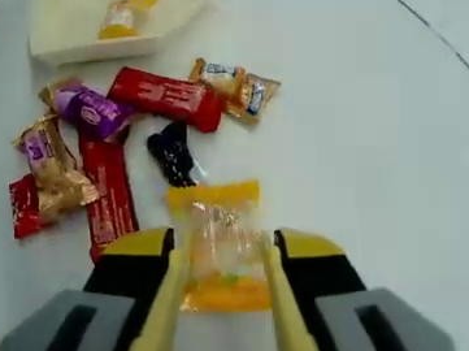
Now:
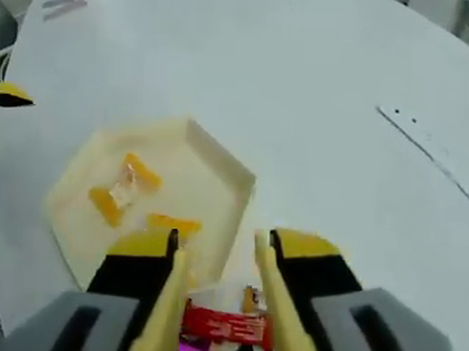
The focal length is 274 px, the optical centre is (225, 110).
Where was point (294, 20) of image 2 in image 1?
out of view
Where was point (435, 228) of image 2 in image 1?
[434, 77]
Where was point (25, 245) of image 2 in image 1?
[1, 53]
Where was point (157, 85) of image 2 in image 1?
out of view
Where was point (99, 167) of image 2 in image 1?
out of view
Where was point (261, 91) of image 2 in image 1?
out of view
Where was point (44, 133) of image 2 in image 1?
out of view
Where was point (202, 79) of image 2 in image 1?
out of view
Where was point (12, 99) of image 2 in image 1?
out of view
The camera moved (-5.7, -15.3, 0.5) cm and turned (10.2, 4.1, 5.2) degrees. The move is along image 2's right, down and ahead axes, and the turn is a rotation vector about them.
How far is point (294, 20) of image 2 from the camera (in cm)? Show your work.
In image 1: out of view, so can't triangulate
Estimated depth ≈ 60.2 cm
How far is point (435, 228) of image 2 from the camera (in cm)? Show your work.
In image 1: (434, 77)
Lens distortion: too large to triangulate
Estimated depth ≈ 23.2 cm
